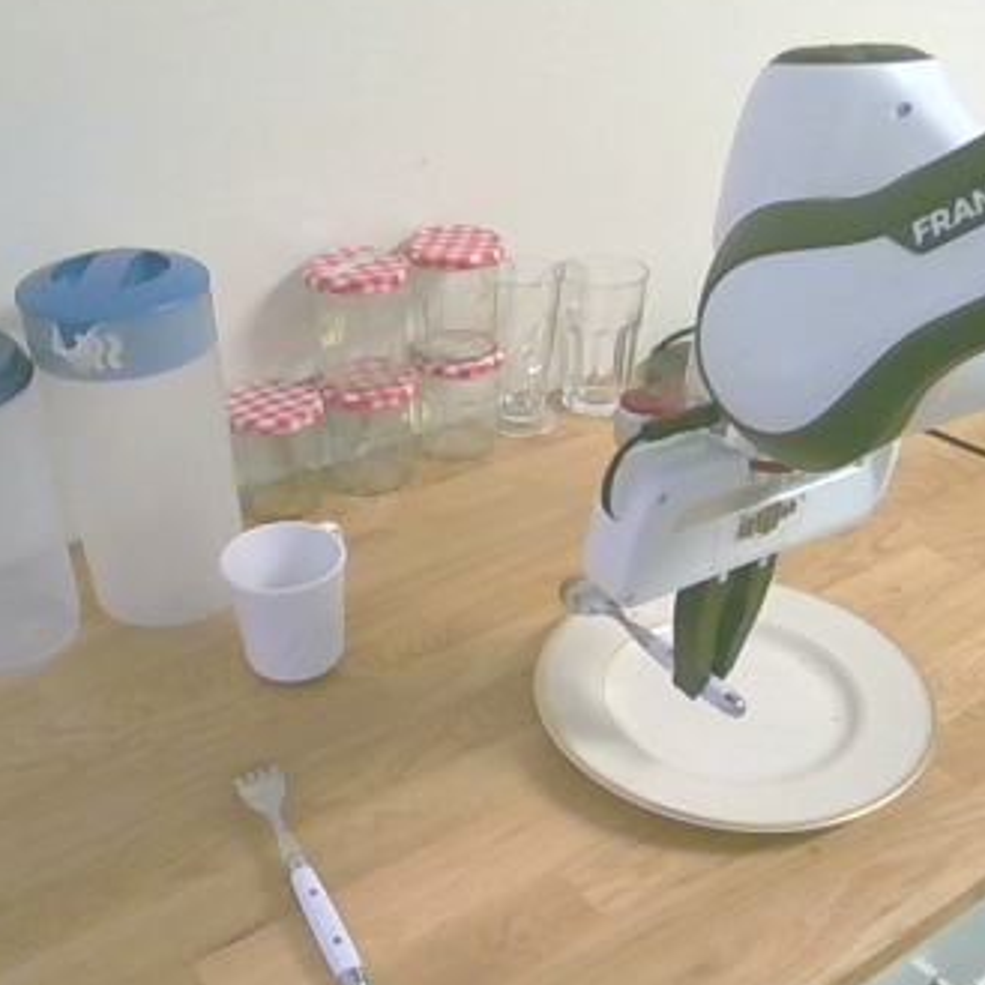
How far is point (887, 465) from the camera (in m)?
0.654
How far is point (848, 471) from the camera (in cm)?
64.0
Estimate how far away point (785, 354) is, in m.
0.417
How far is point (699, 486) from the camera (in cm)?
57.2
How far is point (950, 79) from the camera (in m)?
0.482
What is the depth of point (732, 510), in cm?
59.9
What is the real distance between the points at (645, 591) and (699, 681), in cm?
11.7
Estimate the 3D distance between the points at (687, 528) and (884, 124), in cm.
19.8
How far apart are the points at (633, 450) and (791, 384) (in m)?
0.139
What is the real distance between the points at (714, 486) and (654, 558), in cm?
4.6
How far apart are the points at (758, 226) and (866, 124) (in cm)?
9.4
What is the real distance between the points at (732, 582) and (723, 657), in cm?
6.1
